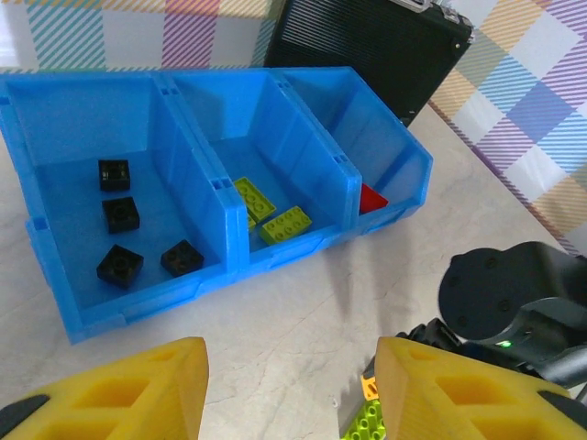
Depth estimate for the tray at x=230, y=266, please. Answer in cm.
34.6
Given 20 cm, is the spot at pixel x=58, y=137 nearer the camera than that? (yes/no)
no
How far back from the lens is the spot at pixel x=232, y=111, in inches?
19.5
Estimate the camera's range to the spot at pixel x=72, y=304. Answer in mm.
270
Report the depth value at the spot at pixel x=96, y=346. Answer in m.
0.325
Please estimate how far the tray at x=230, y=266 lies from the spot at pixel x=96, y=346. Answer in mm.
140
